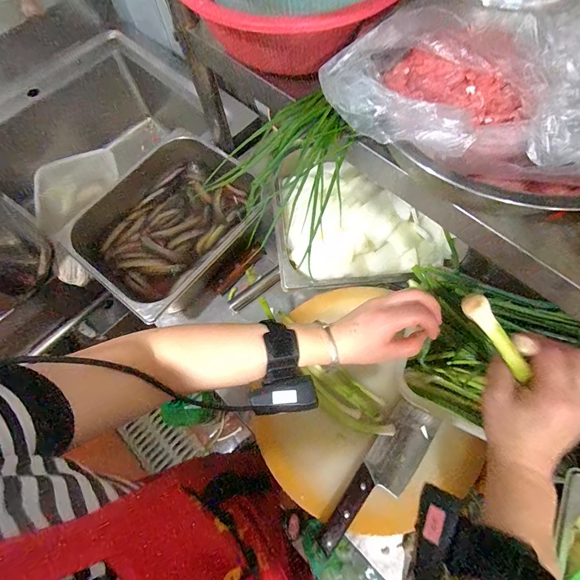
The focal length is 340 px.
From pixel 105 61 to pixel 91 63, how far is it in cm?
3.5

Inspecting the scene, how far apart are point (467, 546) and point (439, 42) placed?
0.423 meters

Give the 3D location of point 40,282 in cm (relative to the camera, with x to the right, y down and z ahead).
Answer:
(-47.3, -1.5, 64.3)

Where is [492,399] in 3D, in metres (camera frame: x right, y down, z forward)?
(0.176, 0.096, 0.294)

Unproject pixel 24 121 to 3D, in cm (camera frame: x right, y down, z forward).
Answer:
(-69.0, -43.7, 87.8)

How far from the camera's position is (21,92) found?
861 mm

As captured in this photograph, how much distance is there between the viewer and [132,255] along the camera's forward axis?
0.635m

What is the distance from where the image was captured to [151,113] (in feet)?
3.569

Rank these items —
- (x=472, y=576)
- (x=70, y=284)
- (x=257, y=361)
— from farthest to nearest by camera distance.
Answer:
(x=70, y=284) > (x=257, y=361) > (x=472, y=576)

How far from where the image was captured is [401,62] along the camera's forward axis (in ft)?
1.076

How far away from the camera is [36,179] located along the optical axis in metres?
0.960

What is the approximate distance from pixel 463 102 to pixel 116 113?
1082 millimetres

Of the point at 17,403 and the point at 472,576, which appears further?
the point at 472,576

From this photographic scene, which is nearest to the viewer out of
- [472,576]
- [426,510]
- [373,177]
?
[472,576]

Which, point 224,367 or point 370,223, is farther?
point 370,223

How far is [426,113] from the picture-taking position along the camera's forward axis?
0.792 feet

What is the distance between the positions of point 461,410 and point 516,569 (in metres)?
0.252

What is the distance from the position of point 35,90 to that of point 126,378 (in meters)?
0.968

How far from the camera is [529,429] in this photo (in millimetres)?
274

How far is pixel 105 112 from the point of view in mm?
1020

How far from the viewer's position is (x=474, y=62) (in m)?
0.294

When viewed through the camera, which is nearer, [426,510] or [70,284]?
[426,510]

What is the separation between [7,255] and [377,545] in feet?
2.508
